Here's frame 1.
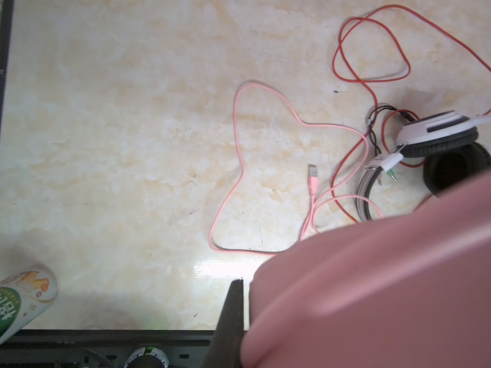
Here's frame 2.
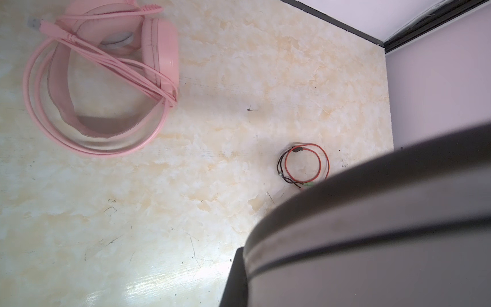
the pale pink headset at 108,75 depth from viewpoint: 12.8 in
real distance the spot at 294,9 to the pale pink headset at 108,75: 18.8 in
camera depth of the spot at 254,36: 17.8 in
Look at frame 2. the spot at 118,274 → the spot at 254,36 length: 20.1 in
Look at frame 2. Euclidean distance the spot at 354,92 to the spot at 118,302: 28.7 in
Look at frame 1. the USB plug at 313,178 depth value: 14.4 in
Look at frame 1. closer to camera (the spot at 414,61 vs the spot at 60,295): the spot at 60,295
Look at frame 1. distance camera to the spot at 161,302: 13.7 in
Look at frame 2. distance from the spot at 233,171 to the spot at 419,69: 29.6 in
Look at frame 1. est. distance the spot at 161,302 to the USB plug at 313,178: 12.7 in
